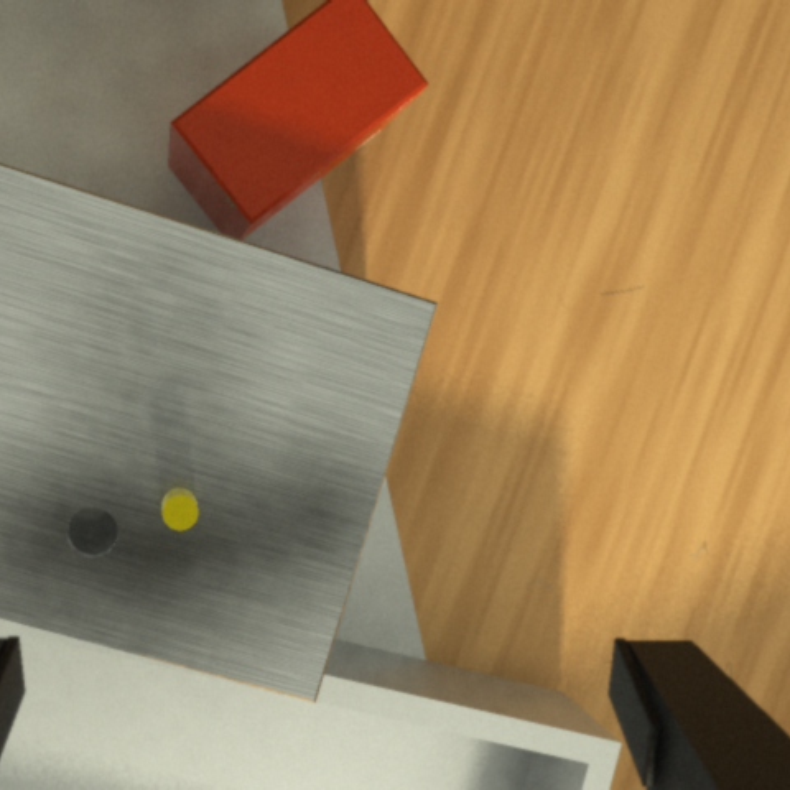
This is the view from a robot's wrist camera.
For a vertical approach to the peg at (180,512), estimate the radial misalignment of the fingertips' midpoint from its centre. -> 0.014 meters
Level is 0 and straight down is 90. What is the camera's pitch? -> 78 degrees
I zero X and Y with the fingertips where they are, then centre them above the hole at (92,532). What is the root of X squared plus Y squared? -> 0.028 meters
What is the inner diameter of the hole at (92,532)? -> 0.009 meters
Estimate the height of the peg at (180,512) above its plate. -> 0.009 meters
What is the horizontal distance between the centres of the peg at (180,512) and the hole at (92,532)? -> 0.016 meters
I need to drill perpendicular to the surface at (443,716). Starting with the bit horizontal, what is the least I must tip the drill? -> 90 degrees
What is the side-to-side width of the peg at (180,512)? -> 0.006 meters
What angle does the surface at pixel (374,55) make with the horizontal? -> 0 degrees
